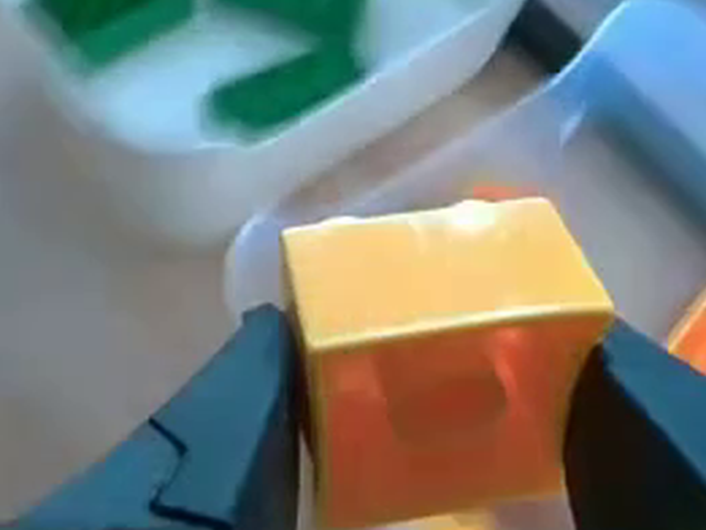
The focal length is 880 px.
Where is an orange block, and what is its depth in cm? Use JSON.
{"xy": [436, 350], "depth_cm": 9.0}
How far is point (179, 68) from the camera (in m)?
0.363
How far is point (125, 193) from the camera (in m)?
0.318
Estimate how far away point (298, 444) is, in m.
0.095
